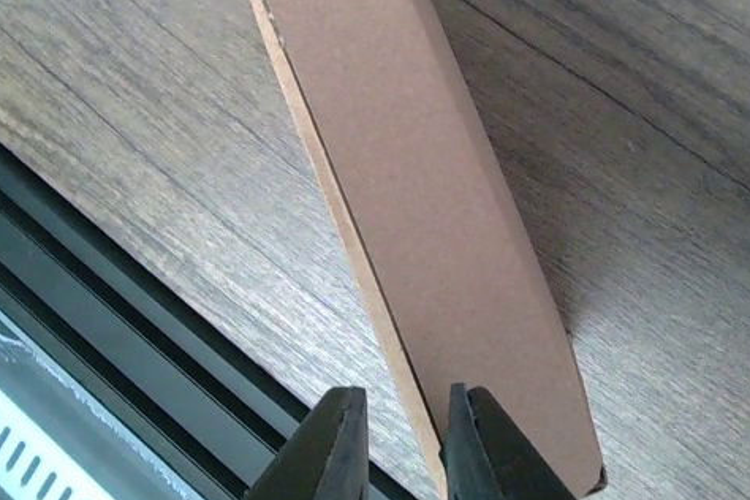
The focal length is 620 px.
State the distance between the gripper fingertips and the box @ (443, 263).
1.4 inches
